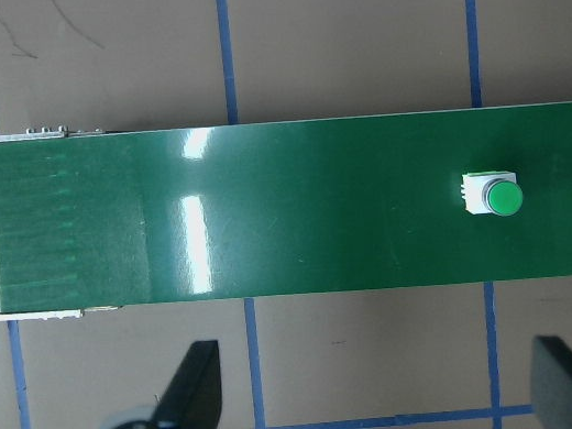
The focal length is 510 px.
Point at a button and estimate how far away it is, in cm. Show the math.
Location: (494, 196)
Opposite edges: (486, 198), (523, 198)
Apparent size = 523 - 486 = 37 px
Physical size ≈ 2.6 cm
Depth = focal length · physical size / apparent size = 510 · 2.6 / 37 = 35.8 cm
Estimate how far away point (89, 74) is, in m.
0.502
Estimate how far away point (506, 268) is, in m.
0.438
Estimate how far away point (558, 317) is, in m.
0.510
